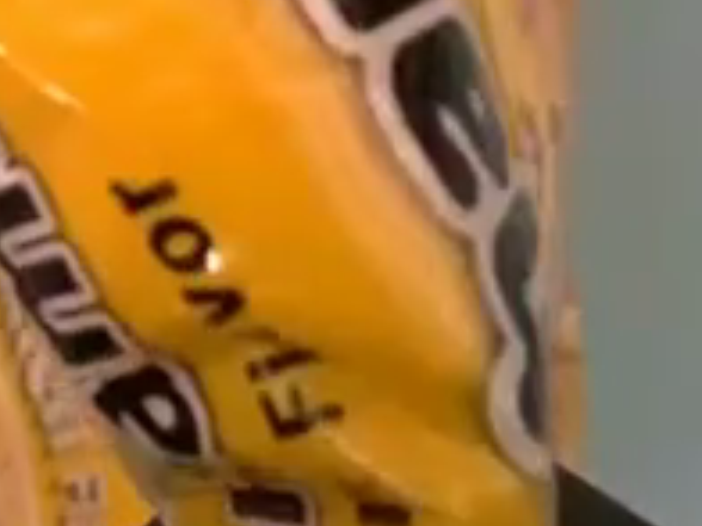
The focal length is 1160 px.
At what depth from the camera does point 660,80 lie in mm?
208

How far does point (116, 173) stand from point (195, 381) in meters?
0.011

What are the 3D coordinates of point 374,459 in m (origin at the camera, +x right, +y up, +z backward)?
(0.001, -0.010, -0.058)

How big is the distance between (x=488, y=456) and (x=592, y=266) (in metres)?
0.156

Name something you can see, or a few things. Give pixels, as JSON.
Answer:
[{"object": "yellow packet", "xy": [77, 195]}]

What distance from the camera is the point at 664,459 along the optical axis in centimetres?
22.9

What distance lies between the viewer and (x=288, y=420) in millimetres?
59

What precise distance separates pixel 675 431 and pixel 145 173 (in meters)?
0.190

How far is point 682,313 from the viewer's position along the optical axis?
0.222 metres

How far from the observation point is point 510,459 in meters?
0.060

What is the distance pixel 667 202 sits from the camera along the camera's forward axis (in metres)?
0.215

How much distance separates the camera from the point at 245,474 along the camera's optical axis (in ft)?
0.198

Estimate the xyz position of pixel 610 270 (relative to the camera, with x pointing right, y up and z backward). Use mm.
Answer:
(46, -1, -213)

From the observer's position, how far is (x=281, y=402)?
5.9 cm
